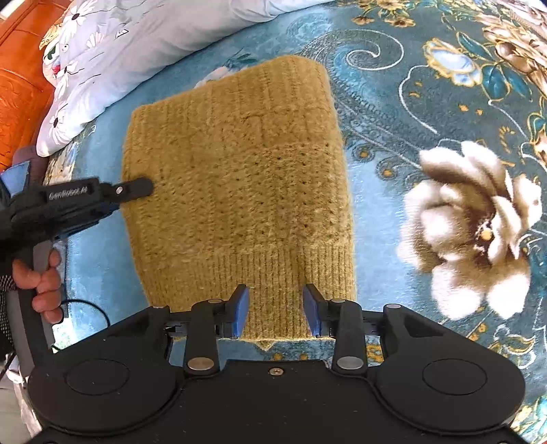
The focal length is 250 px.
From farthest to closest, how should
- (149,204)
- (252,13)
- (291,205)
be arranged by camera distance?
(252,13), (149,204), (291,205)

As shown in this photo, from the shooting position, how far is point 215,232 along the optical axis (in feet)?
0.525

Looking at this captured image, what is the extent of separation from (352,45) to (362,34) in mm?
29

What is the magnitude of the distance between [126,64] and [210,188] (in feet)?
1.479

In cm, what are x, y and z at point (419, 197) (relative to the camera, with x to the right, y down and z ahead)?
(12.1, -2.7, 19.4)

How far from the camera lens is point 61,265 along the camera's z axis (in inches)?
14.92

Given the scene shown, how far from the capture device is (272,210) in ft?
0.476

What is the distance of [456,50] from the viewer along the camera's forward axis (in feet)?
0.640

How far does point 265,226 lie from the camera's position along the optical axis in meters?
0.145

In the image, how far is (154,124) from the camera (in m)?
0.194

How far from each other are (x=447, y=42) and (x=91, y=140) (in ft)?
2.273

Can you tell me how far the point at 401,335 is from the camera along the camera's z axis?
0.065 metres

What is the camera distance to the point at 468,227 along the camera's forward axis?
173 millimetres

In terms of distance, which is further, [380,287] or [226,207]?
[380,287]

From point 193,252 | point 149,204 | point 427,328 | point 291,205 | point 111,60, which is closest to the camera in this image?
point 427,328

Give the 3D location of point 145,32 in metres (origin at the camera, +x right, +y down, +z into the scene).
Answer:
(-0.294, -0.436, 0.380)

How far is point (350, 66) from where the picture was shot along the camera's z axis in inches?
9.59

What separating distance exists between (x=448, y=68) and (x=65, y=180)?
792 millimetres

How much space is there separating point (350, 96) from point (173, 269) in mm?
238

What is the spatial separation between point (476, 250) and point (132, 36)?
0.758 m

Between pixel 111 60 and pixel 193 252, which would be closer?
pixel 193 252

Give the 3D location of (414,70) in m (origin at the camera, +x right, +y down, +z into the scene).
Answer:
(0.152, -0.178, 0.214)

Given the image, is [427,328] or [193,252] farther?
[193,252]
